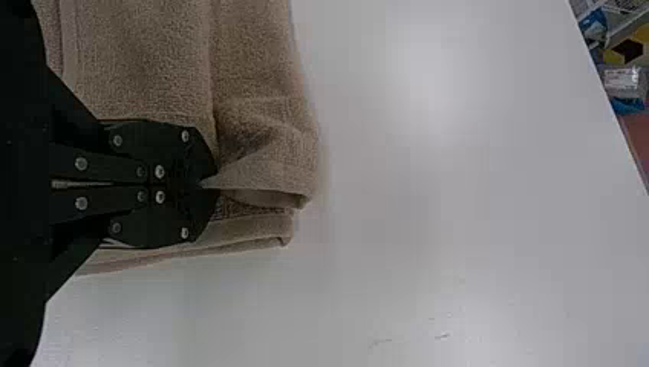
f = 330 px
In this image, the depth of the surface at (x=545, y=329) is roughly 249 millimeters.
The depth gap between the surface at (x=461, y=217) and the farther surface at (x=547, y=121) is 67 millimeters.
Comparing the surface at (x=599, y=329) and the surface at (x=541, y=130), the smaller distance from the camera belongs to the surface at (x=599, y=329).
